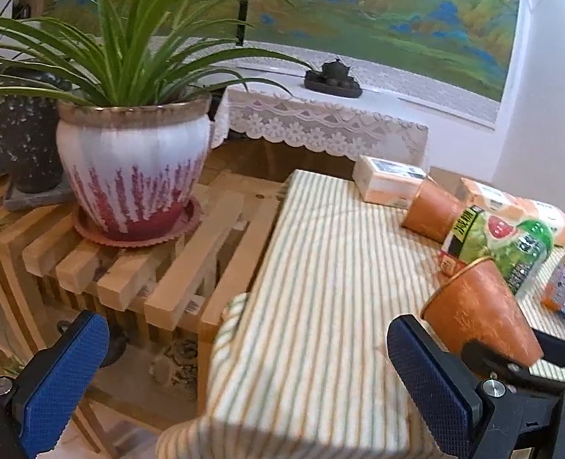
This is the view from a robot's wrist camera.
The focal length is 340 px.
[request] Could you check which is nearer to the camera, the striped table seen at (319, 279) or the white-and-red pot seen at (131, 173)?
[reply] white-and-red pot
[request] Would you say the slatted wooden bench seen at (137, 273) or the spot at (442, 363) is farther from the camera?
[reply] slatted wooden bench seen at (137, 273)
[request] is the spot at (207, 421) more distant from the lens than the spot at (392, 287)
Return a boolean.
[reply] False
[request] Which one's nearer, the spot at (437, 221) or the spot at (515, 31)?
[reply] spot at (437, 221)
